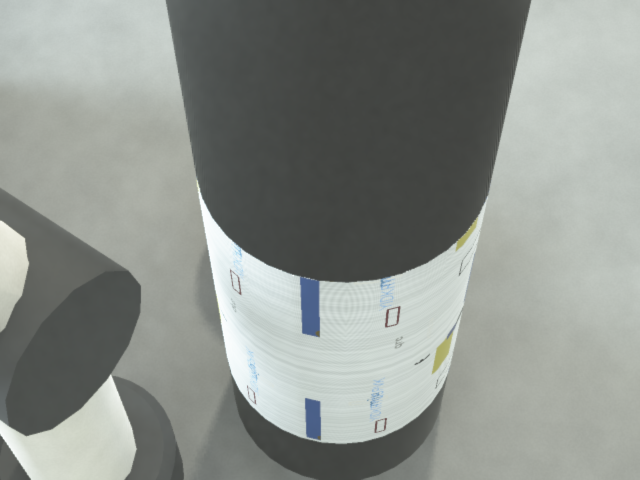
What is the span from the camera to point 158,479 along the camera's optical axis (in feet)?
1.250

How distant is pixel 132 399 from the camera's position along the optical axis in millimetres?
398

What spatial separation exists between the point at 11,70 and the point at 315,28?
361mm

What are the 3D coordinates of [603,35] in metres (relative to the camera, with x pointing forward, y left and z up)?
(0.548, -0.149, 0.107)

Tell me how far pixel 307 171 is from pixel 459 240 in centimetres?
6.6

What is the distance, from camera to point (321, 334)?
31.2 centimetres

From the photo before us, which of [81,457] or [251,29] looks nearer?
[251,29]

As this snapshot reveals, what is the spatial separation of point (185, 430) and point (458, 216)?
19.3 centimetres

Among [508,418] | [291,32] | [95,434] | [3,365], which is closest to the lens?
[291,32]

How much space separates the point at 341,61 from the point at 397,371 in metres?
0.149

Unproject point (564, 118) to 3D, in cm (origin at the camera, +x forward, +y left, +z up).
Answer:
(51.7, -12.1, 6.0)

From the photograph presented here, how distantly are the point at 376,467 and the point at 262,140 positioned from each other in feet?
0.672

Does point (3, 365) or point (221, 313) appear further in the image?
point (221, 313)

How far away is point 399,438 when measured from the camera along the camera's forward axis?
1.293ft

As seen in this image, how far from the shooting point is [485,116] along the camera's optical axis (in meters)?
0.250

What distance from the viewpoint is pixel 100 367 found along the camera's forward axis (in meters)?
0.298

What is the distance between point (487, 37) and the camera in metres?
0.226

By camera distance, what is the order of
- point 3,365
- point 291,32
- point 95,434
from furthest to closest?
point 95,434, point 3,365, point 291,32

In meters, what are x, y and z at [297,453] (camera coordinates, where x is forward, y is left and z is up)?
(0.399, 0.009, -0.082)

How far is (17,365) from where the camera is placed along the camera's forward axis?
25.9 cm

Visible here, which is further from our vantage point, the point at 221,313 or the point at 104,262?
the point at 221,313

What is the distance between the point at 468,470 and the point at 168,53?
0.870ft

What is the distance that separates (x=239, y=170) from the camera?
25.8cm
